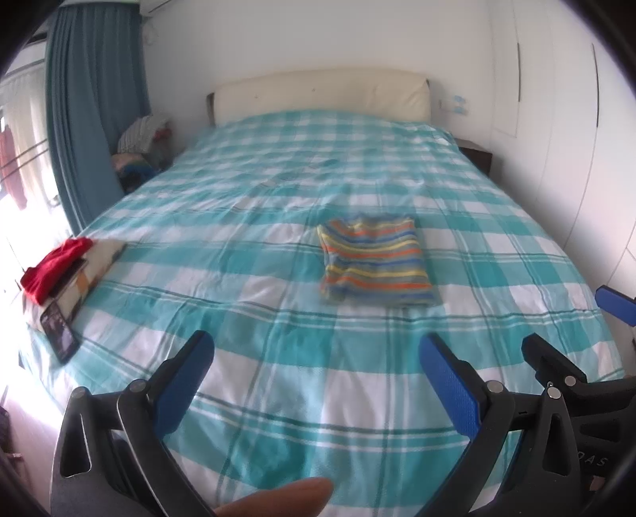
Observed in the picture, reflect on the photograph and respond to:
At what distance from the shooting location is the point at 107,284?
448 mm

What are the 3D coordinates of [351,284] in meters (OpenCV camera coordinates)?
(0.058, 0.034, 0.381)

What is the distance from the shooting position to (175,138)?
1837 millimetres

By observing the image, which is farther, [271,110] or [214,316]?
[271,110]

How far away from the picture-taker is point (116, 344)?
1.029 ft

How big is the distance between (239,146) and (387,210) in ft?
3.761

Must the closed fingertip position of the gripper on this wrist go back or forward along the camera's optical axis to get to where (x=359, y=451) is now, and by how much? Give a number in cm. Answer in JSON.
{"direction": "forward", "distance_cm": 7.5}

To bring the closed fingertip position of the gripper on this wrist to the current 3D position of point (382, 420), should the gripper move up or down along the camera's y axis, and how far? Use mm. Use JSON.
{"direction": "down", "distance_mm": 146}

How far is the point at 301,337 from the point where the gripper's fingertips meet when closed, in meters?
0.221

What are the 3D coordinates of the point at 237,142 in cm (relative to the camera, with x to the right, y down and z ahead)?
(-49.1, -77.1, 138.2)

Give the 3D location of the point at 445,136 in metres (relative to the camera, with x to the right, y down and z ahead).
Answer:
(0.841, -0.812, 1.260)

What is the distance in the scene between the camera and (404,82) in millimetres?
1264

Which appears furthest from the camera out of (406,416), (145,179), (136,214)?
(145,179)

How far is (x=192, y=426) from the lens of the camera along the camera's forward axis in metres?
0.227

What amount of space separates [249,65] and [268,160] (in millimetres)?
1121

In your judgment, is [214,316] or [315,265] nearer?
[214,316]

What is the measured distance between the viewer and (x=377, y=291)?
0.379 m

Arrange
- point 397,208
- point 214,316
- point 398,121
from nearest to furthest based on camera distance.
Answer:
point 214,316 < point 397,208 < point 398,121

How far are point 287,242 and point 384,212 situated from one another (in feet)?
0.812

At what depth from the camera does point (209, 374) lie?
28.9cm

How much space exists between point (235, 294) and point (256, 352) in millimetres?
128

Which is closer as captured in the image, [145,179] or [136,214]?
[136,214]

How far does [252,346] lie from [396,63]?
6.473ft

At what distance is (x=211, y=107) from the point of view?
5.117ft

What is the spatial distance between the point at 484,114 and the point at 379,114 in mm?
971

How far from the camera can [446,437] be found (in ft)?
0.657

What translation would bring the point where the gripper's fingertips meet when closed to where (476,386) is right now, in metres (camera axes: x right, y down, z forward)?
(0.055, 0.007, -0.069)
